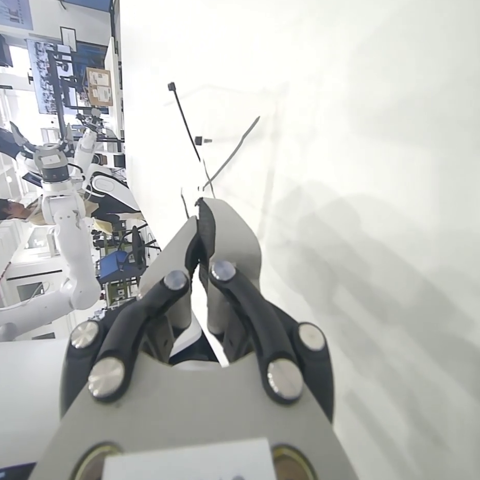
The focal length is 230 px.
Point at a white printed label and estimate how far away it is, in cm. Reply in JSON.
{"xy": [224, 472], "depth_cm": 4.2}
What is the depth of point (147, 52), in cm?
40.2
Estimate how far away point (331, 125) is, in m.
0.099
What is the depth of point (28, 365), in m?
0.430
